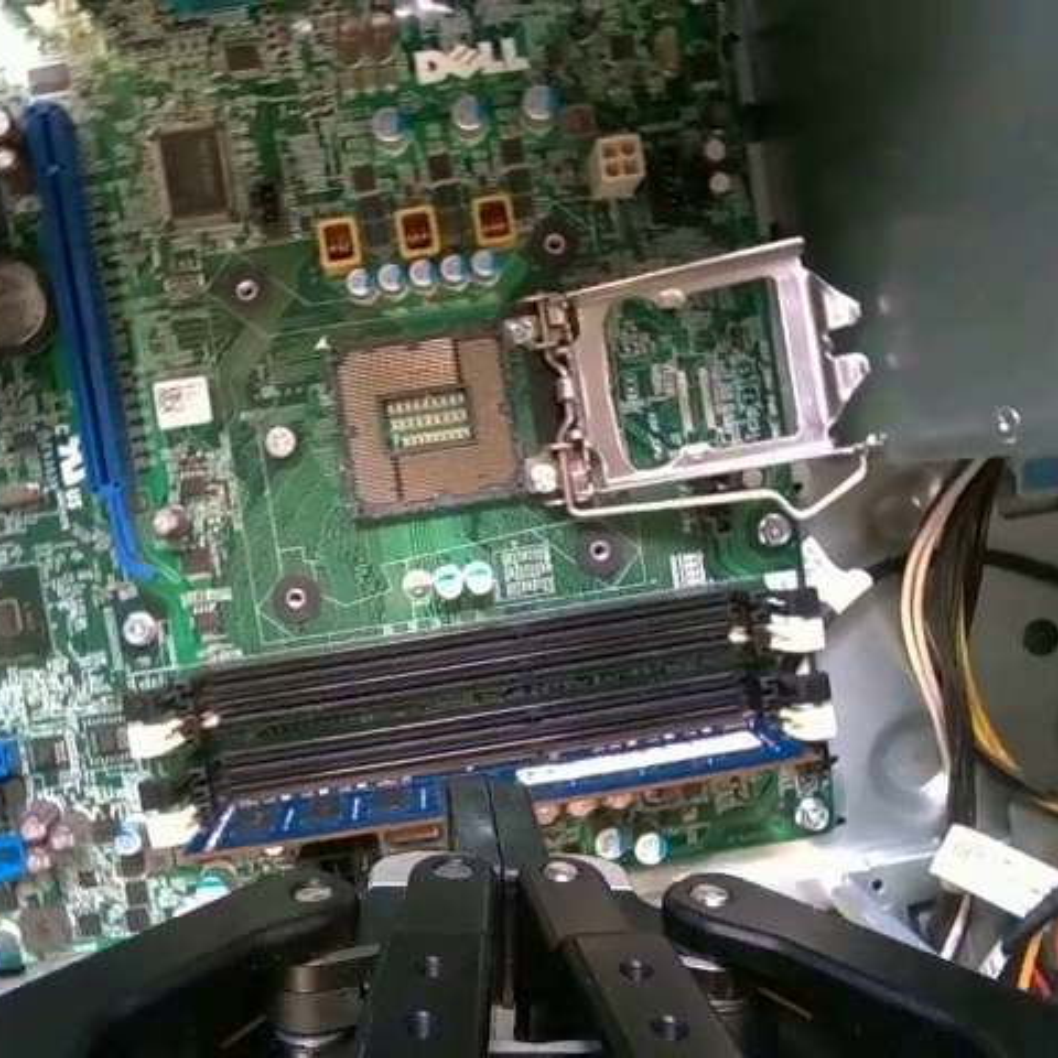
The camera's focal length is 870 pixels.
> Is this statement true or false: the ram at x=646, y=774 is not to the left of the open CPU socket at x=426, y=422?
true
> If this picture were rotated 180 degrees, would the open CPU socket at x=426, y=422 end up to the left or right of the ram at x=646, y=774?
right
